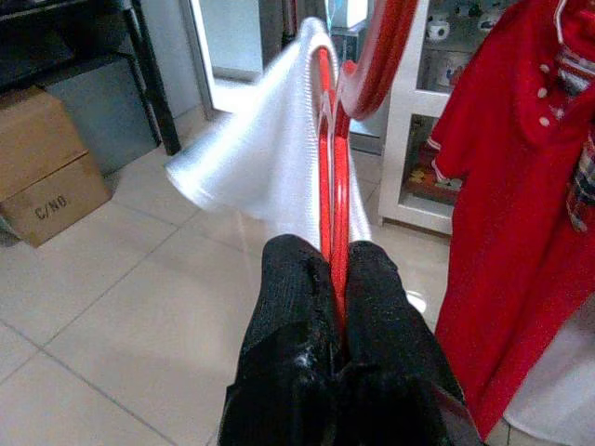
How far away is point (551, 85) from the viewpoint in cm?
40.8

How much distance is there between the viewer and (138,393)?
88.8cm

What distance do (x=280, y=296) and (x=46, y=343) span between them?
1.20 meters

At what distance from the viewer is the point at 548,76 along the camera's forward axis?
1.334 feet

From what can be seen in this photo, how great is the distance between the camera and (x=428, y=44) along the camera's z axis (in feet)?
2.96

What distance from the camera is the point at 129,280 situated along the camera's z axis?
1155mm

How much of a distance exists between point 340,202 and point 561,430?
88.9 cm

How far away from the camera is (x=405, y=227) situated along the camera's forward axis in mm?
1273

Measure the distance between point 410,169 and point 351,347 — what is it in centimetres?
117.9

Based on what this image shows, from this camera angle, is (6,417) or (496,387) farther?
(6,417)

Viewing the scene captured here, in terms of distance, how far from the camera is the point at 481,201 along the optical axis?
54.8 centimetres

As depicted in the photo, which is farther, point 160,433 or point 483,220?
point 160,433

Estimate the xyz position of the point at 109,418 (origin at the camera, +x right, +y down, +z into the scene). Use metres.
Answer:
(-0.438, 0.459, 0.851)

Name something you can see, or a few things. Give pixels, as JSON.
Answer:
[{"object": "red hanger", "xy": [327, 120]}]

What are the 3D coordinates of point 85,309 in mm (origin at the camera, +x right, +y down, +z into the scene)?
(-624, 266, 1078)

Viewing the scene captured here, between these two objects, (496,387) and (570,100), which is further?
(496,387)

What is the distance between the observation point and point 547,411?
2.220ft

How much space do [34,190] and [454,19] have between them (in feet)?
4.45
